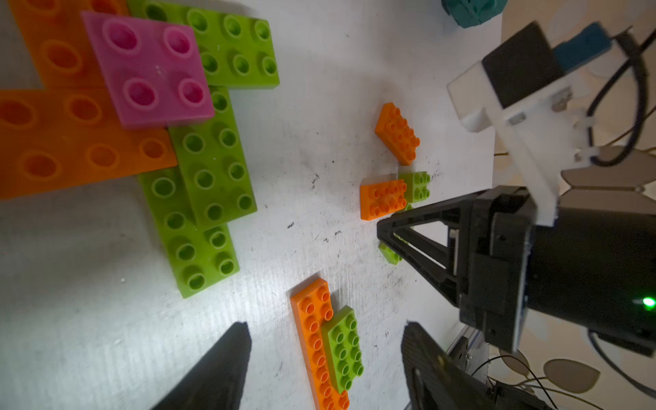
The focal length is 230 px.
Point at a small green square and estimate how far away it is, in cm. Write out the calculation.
Location: (340, 336)
Endpoints: (336, 313), (350, 388)
Apparent size = √((350 − 336)² + (388 − 313)²) = 76 px
Real size ≈ 6.6 cm
Distance from the camera = focal length × real size ÷ apparent size = 230 × 6.6 ÷ 76 = 20.0 cm
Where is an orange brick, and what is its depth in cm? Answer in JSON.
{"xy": [395, 133], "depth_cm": 22.9}
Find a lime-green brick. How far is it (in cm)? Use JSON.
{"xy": [233, 39], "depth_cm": 11.2}
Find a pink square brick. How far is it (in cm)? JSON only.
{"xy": [147, 52], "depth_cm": 7.8}
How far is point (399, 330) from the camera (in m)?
0.29
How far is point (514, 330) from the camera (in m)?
0.12
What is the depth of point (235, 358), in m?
0.08
